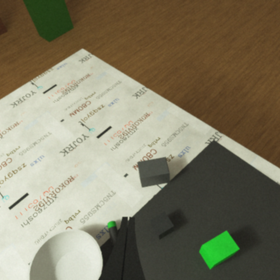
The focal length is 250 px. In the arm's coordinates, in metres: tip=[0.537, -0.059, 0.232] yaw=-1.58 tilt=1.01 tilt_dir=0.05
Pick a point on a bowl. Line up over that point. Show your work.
Bowl: at (64, 268)
Spot straight below the gripper: (153, 278)
Error right in the image ≈ -0.151 m
Error up in the image ≈ 0.015 m
Image right, in the arm's axes = (cos(yaw), sin(yaw)) = (cos(-1.58), sin(-1.58)) = (-0.009, -1.000)
Image up, in the arm's axes = (-sin(yaw), cos(yaw)) = (1.000, -0.009)
Move = error right · image right + error up · image up = -0.151 · (-0.009, -1.000) + 0.015 · (1.000, -0.009) = (0.016, 0.151) m
Target = tip + move = (0.537, -0.059) + (0.016, 0.151) = (0.553, 0.092) m
Length of the move = √(0.016² + 0.151²) = 0.152 m
Lined up already (within 0.02 m)? 0.152 ≥ 0.02, so no
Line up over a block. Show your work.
Block: at (218, 249)
Spot straight below the gripper: (153, 278)
Error right in the image ≈ 0.103 m
Error up in the image ≈ 0.032 m
Image right, in the arm's axes = (cos(yaw), sin(yaw)) = (cos(-1.58), sin(-1.58)) = (-0.009, -1.000)
Image up, in the arm's axes = (-sin(yaw), cos(yaw)) = (1.000, -0.009)
Move = error right · image right + error up · image up = 0.103 · (-0.009, -1.000) + 0.032 · (1.000, -0.009) = (0.031, -0.103) m
Target = tip + move = (0.537, -0.059) + (0.031, -0.103) = (0.568, -0.162) m
Length of the move = √(0.031² + (-0.103)²) = 0.108 m
Lined up already (within 0.02 m)? 0.108 ≥ 0.02, so no
